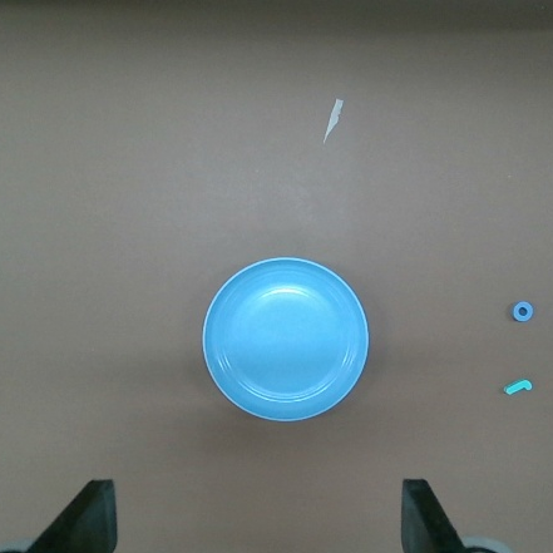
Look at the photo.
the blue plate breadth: 19.6 cm.
